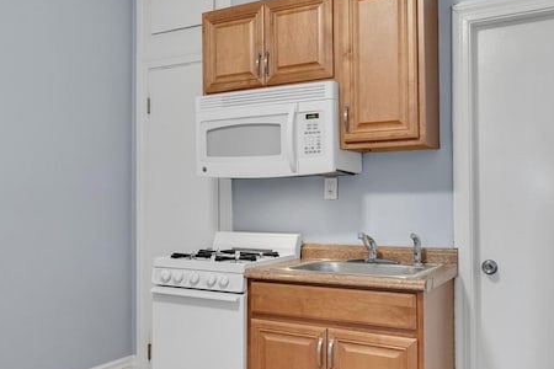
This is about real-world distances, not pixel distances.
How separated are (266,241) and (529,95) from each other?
56.2 inches

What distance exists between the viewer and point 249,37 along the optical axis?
2817 mm

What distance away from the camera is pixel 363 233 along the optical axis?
285 centimetres

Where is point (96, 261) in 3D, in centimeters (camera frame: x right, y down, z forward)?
(-108, 46, 329)

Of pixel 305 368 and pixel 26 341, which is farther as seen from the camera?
pixel 26 341

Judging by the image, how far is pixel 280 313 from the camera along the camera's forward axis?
7.91ft

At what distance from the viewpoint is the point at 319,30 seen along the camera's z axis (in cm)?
264

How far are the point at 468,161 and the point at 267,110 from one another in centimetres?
95

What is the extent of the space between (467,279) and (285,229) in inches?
37.1

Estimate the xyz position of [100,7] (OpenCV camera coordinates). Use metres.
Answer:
(-1.08, -1.09, 3.37)

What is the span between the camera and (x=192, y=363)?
2556 mm

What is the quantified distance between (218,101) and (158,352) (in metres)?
1.28

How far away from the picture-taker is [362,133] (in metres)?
2.56

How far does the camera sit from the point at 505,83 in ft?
8.63

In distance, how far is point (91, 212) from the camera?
10.7 feet

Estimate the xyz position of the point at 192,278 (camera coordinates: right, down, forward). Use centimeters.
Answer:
(-39, 43, 255)

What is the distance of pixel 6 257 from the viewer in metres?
2.74

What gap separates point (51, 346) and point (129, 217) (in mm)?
935

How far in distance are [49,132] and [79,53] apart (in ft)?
1.75
